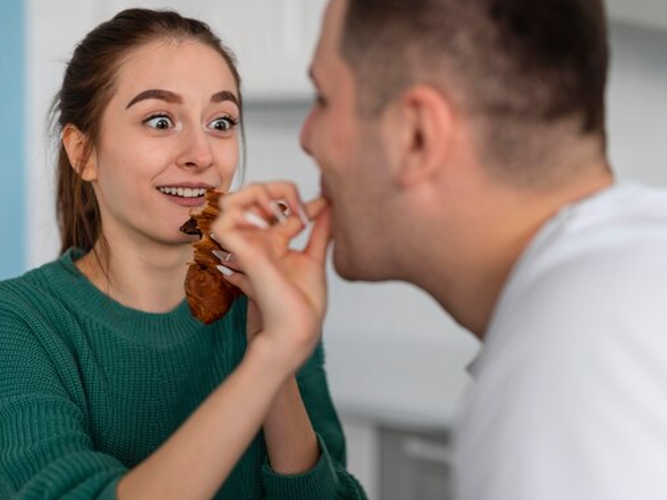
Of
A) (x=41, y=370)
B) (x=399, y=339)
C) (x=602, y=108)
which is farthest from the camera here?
(x=399, y=339)

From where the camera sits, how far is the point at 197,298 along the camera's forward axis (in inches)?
46.7

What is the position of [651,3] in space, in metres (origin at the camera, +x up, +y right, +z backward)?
(0.44, 0.57, -1.84)

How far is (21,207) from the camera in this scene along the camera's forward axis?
2.32 m

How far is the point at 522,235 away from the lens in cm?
83

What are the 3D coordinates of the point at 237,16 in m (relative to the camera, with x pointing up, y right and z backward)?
(0.54, -0.22, -2.39)

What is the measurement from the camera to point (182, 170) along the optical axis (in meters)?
1.27

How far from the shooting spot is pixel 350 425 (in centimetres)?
233

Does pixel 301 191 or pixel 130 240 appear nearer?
pixel 130 240

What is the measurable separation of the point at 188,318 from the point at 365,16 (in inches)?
24.3

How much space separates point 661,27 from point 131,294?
1.10 metres

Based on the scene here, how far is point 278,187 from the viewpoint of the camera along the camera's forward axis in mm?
1000

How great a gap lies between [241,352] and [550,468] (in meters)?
0.78

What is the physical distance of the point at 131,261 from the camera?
52.0 inches

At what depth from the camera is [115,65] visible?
1.30 meters

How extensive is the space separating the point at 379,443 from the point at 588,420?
1695 mm

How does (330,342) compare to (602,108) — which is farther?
(330,342)

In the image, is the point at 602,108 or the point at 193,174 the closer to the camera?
the point at 602,108

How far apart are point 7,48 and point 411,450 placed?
1.25 m

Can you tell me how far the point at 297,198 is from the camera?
100 cm

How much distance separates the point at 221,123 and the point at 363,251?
462 millimetres

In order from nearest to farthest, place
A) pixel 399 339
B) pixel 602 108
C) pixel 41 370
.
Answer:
pixel 602 108
pixel 41 370
pixel 399 339

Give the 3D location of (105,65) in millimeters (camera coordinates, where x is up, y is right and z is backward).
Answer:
(232, -287, -1302)
